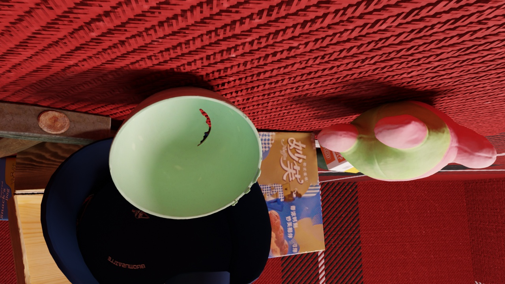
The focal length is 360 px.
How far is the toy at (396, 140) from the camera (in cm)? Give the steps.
Endpoints: (318, 135), (495, 158)
Real span ≈ 22.6 cm
Span in pixels = sqrt((495 - 318)^2 + (158 - 135)^2) = 178 px
Depth = focal length * real span / span in pixels = 360 * 22.6 / 178 = 45.7 cm
